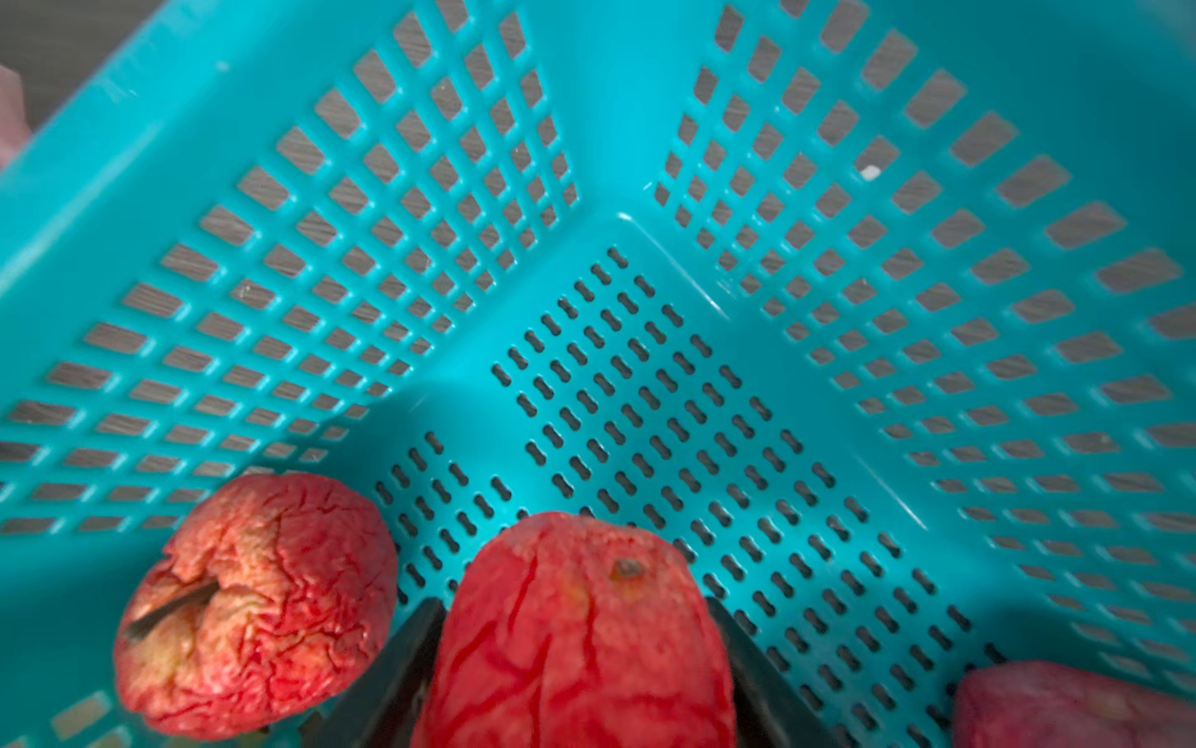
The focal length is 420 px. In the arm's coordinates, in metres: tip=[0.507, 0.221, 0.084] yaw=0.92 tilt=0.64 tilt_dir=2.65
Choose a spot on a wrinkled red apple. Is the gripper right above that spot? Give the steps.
Wrinkled red apple: pixel (575, 649)
Spot straight below the gripper: (580, 615)
Gap right in the picture ≈ 0.002 m
Gap up in the picture ≈ 0.005 m, after correcting for the viewing angle (in raw pixels, the point is below the landing spot)
Picture right, in the arm's axes = (cos(yaw), sin(yaw)) = (cos(0.92), sin(0.92)) = (0.606, 0.796)
Picture up, in the arm's axes = (-sin(yaw), cos(yaw)) = (-0.796, 0.606)
Move = gap right × picture right + gap up × picture up = 0.002 × (0.606, 0.796) + 0.005 × (-0.796, 0.606) = (-0.003, 0.005) m
Goal = tip + move = (0.507, 0.221) + (-0.003, 0.005) = (0.504, 0.226) m
Distance to move = √((-0.003)² + 0.005²) = 0.006 m
Lined up (within 0.02 m)? 0.006 < 0.02, so yes
